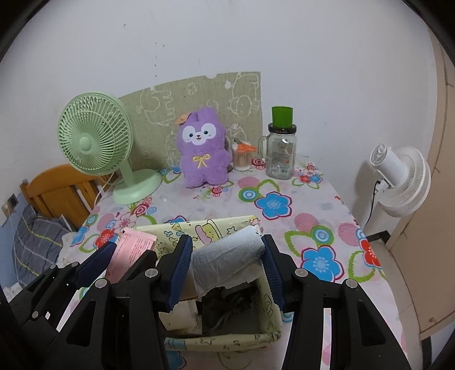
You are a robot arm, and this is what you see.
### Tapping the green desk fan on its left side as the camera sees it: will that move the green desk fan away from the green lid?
no

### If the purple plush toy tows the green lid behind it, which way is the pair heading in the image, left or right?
left

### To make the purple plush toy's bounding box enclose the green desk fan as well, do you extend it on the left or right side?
left

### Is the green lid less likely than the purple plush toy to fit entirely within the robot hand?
no

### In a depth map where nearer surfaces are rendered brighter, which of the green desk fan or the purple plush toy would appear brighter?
the green desk fan

